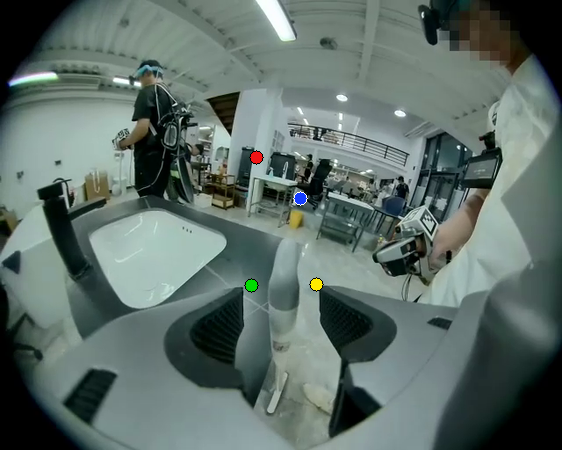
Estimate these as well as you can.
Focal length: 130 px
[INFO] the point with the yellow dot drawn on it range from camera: 4.1 feet
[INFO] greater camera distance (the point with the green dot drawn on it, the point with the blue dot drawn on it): the point with the blue dot drawn on it
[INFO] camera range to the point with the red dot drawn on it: 7.6 feet
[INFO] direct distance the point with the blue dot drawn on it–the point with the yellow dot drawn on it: 6.4 feet
